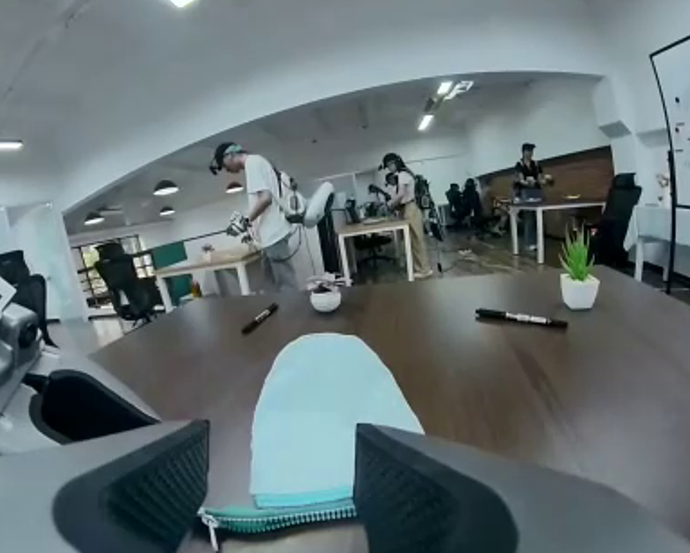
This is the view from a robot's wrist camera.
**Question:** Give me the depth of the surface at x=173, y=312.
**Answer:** It's 27.7 inches away.

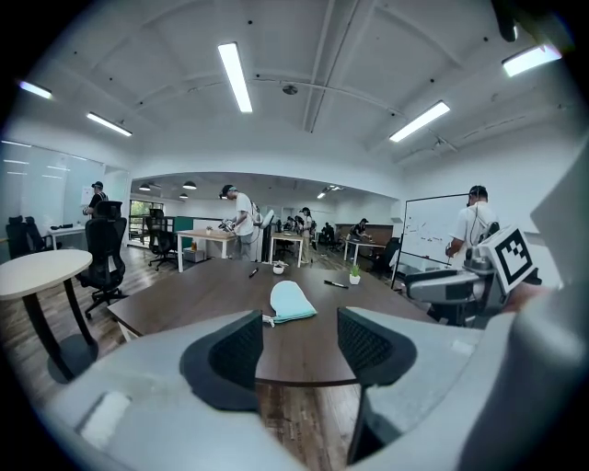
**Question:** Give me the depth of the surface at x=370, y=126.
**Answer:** It's 89.0 inches away.

